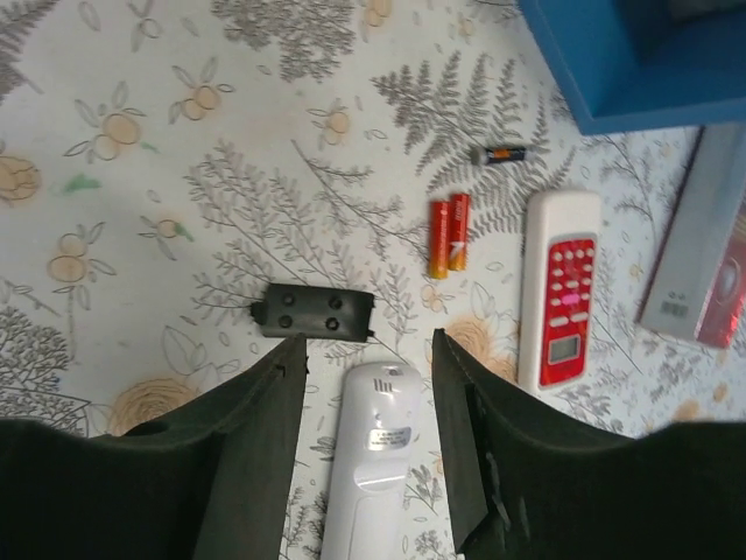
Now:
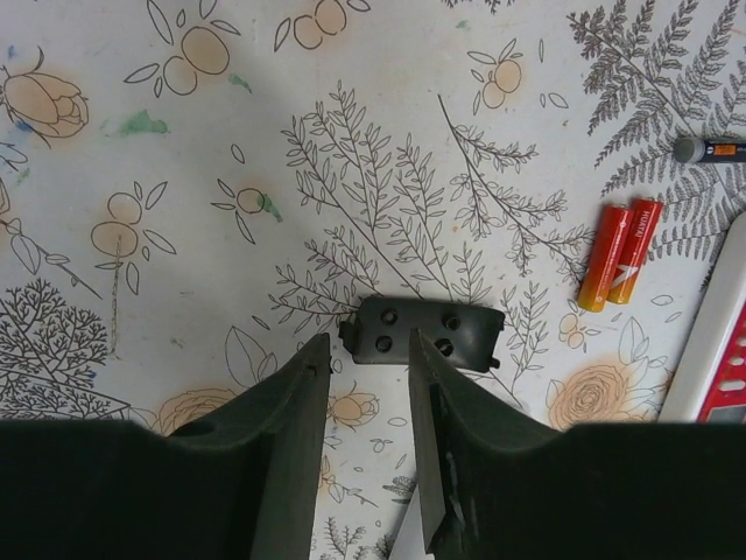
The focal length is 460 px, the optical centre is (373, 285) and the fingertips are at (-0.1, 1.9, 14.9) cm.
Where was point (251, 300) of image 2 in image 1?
[178, 303]
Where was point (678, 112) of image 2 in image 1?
[466, 133]
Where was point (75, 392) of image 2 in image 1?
[43, 397]
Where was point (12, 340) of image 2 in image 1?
out of view
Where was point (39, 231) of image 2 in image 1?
[7, 269]
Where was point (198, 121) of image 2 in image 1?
[122, 177]
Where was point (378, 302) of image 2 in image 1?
[278, 288]
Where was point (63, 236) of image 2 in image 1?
[26, 271]
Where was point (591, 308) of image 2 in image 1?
[438, 276]
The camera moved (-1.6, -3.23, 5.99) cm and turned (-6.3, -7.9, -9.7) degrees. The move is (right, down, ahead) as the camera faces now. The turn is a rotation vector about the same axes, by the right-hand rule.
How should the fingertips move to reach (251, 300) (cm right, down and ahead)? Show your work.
Same point in image 1: (178, 303)
Lens distortion: small
Without the rotation = (178, 303) rotated by (6.3, 7.9, 9.7) degrees = (252, 226)
Disparity in y = 226 − 300 = -74 px
Pixels from centre = 226 − 285 = -59 px
Depth = (focal length × move down − pixels from centre × move ahead) / disparity = (460 × (-3.23) − (-59) × 5.99) / (-74) = (-1485.8 − (-353.41)) / (-74) = -1132.39 / (-74) = 15.3 cm
Right of the camera = (x − centre x) × depth / focal length = (251 − 373) × 15.3 / 460 = -4.1 cm
Down from the camera = (y − centre y) × depth / focal length = (300 − 285) × 15.3 / 460 = 0.5 cm
Offset = (right, down, depth) − fingertips = (-4.1, 0.5, 15.3) − (-0.1, 1.9, 14.9) = (-4.0, -1.4, 0.4) cm
Between the fingers? maybe
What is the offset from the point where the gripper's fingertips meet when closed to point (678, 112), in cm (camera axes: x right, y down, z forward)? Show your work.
Same point in image 1: (466, 133)
Lens distortion: small
Without the rotation = (466, 133) rotated by (6.3, 7.9, 9.7) degrees = (571, 92)
Disparity in x = 571 − 678 = -107 px
Pixels from centre = 571 − 373 = 198 px
Depth = (focal length × move right − pixels from centre × move ahead) / disparity = (460 × (-1.6) − 198 × 5.99) / (-107) = (-736 − 1186.02) / (-107) = -1922.02 / (-107) = 18.0 cm
Right of the camera ≈ 12.1 cm
Down from the camera ≈ -6.9 cm
Offset = (right, down, depth) − fingertips = (12.1, -6.9, 18.0) − (-0.1, 1.9, 14.9) = (12.2, -8.8, 3.1) cm
Between the fingers? no
